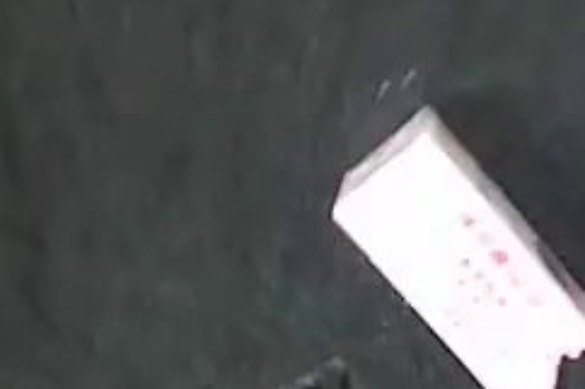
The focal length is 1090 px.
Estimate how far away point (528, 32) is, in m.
0.148
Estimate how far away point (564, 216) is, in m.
0.156
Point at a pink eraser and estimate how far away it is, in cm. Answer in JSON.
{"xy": [487, 271], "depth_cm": 14.7}
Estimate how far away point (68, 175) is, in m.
0.153
